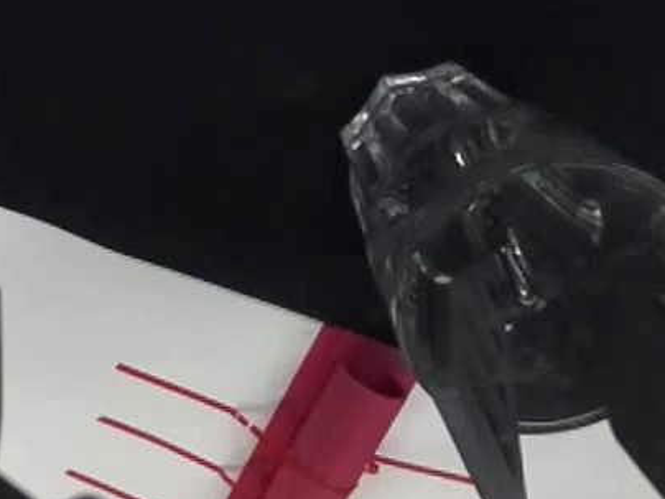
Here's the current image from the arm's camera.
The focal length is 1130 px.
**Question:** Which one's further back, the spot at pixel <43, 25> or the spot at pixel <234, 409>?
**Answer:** the spot at pixel <234, 409>

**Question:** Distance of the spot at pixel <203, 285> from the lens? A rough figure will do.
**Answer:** 42 cm

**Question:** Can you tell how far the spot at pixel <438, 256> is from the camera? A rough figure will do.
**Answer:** 29 cm

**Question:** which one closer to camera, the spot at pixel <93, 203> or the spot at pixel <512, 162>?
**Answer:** the spot at pixel <512, 162>

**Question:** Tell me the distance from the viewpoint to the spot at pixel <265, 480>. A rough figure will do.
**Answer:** 46 cm

